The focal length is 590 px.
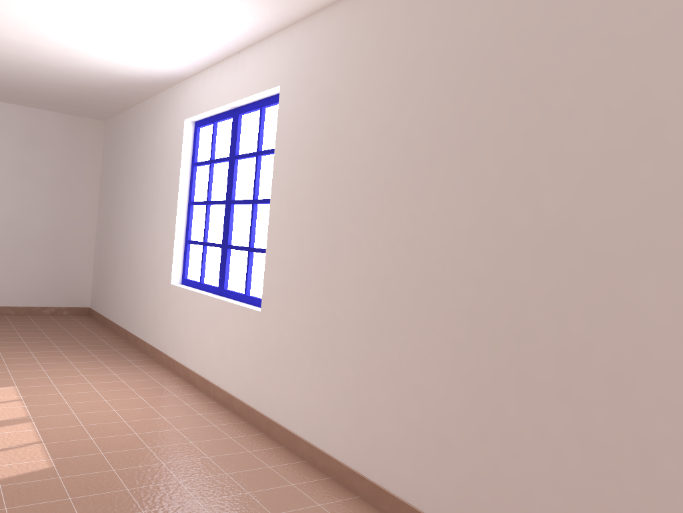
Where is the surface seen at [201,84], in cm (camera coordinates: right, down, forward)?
(-115, -141, 486)

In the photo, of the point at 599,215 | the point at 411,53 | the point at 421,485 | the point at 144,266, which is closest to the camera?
the point at 599,215

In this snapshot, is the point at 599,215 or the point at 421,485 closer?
the point at 599,215

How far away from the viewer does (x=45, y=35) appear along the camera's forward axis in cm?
427

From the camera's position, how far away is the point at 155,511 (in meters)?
2.46

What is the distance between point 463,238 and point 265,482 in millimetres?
1523

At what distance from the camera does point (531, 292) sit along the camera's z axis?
6.83 feet

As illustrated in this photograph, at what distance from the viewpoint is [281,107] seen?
370 centimetres

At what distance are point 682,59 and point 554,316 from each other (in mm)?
867

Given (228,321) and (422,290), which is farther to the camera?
(228,321)

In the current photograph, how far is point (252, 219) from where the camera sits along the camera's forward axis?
4148 mm

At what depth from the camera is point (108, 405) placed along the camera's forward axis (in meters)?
3.86

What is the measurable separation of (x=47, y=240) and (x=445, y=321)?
6.35m

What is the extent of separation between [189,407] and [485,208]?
2.60 meters

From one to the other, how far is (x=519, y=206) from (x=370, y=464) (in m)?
1.40

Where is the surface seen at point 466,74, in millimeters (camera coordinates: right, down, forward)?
(509, -740, 2408)

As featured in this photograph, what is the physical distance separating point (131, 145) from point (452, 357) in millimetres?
5220

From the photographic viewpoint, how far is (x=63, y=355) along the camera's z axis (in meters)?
5.18

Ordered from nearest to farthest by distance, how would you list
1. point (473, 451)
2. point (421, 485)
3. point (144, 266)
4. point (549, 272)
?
1. point (549, 272)
2. point (473, 451)
3. point (421, 485)
4. point (144, 266)

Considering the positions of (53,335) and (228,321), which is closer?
(228,321)

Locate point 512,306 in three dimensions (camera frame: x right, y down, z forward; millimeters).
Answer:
(621, 183, 2147)

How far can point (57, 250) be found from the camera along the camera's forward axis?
737 cm

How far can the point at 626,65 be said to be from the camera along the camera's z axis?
1.85 meters
